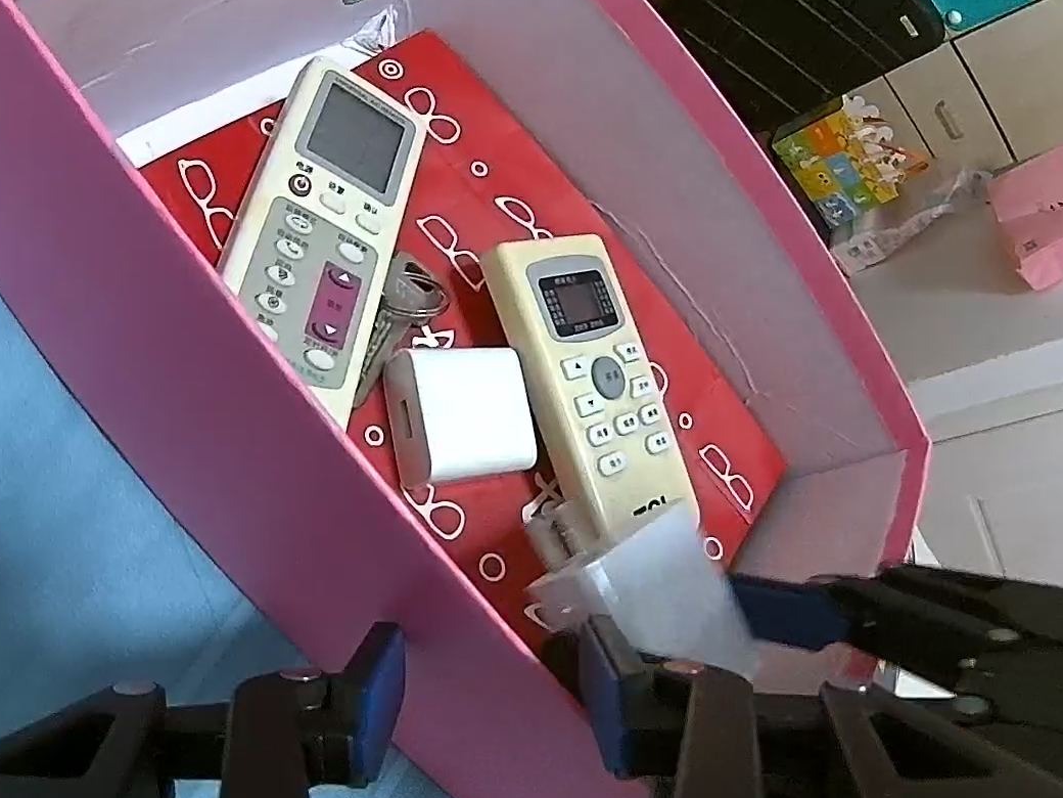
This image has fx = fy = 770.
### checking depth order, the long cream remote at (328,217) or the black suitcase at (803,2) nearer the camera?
The long cream remote, I think.

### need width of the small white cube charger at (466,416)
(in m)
Around 0.044 m across.

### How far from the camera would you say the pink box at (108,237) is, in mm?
Approximately 126 mm.

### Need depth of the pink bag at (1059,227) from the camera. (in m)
Estimated at 1.060 m.

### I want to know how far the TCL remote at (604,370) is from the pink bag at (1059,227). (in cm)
I'd say 135.2 cm.

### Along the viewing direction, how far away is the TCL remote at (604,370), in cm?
Maybe 25.0 cm.

